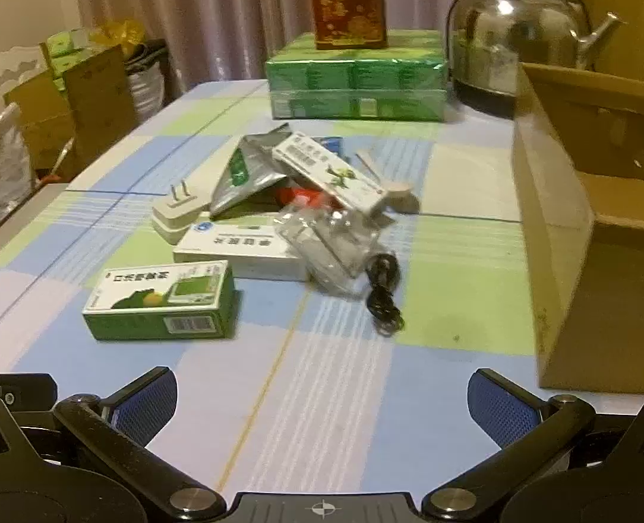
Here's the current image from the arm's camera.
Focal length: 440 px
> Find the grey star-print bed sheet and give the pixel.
grey star-print bed sheet not visible
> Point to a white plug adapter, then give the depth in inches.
(179,210), 17 inches
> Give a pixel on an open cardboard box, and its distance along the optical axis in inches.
(638,234), 7 inches
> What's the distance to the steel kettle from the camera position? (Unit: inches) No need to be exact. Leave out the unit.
22
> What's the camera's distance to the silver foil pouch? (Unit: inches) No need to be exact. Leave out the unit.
17
